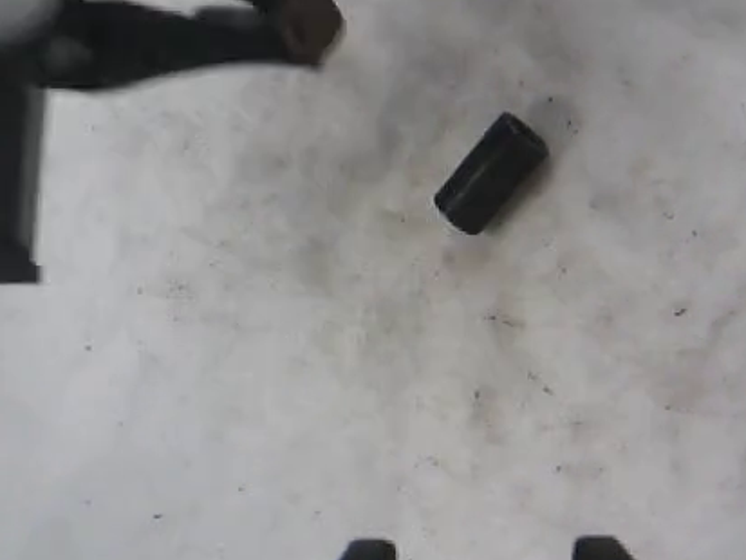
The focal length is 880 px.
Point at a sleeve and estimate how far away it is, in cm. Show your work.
Pixel: (494, 174)
Edge pixels: (452, 223), (530, 128)
Span in pixels = √((530 − 452)² + (223 − 128)²) = 123 px
Real span ≈ 3.6 cm
Distance from the camera = focal length × real span / span in pixels = 880 × 3.6 / 123 = 25.8 cm
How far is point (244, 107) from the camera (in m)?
0.326
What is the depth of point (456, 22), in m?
0.281
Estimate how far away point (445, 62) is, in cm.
28.3
